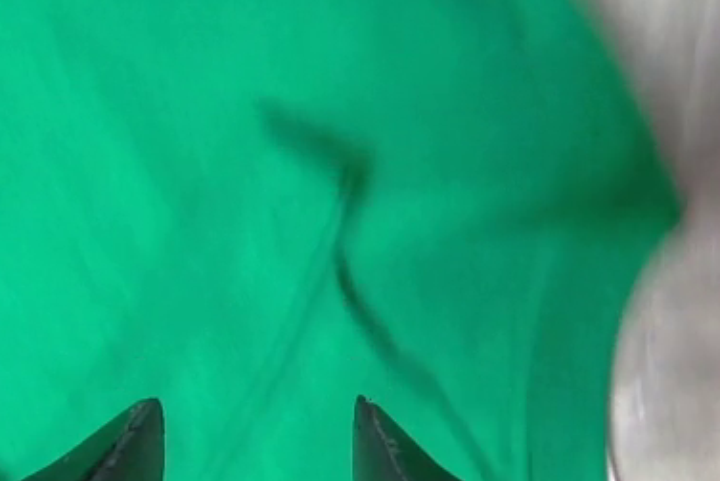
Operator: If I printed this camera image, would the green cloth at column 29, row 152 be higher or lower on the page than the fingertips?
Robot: In the camera image, the green cloth at column 29, row 152 appears higher than the fingertips.
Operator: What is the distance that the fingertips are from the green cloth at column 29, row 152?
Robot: Around 12.1 cm to the green cloth.
